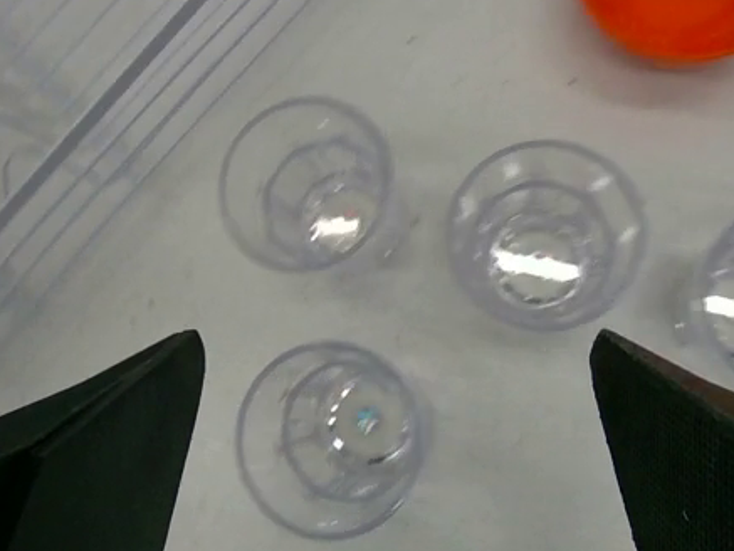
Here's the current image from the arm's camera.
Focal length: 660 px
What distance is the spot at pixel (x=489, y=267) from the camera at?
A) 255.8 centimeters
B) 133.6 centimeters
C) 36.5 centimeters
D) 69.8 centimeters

C

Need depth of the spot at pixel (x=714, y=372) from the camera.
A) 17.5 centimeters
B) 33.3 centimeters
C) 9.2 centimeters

B

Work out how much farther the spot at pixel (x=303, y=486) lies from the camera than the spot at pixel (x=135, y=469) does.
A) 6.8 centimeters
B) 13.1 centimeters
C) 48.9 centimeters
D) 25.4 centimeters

D

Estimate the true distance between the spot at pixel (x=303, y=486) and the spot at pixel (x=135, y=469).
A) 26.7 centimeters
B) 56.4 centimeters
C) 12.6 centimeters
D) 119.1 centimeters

A

